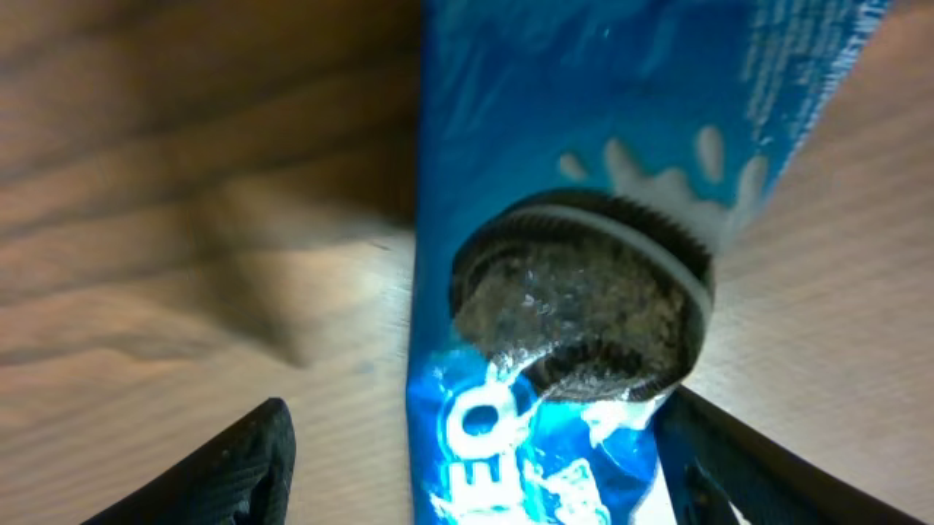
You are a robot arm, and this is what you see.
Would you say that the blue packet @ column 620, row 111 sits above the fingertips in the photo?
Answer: yes
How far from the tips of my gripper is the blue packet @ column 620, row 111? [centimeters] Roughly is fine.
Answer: 7
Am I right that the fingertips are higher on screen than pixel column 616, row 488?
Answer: yes
